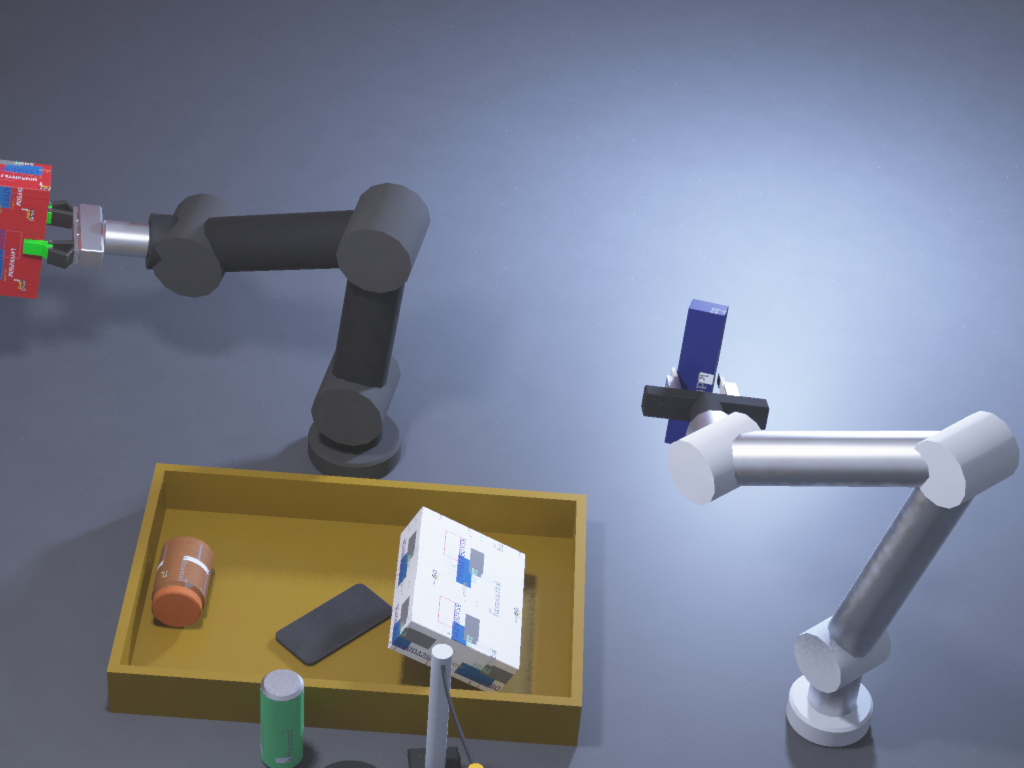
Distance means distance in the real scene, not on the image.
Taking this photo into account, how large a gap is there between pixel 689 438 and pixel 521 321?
96.2 cm

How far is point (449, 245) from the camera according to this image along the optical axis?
386.1 cm

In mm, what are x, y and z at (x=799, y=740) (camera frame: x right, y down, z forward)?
(372, 462, 3069)

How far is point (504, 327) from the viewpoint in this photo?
370.2 centimetres

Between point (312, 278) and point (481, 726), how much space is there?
3.286ft

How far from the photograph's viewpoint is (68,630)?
3.138m

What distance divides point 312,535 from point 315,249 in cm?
40.4

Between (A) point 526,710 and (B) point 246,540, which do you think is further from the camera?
(B) point 246,540

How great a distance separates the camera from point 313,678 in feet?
10.154

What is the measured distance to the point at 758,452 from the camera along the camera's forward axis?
276.8 cm

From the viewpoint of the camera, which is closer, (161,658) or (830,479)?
(830,479)

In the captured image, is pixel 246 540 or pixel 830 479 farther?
pixel 246 540

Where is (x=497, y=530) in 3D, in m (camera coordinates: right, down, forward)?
(-0.020, 0.206, 3.329)

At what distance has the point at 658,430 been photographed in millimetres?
3532

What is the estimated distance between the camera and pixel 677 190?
4.024 metres

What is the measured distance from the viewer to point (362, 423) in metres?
3.337

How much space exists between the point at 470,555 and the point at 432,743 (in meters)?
0.316
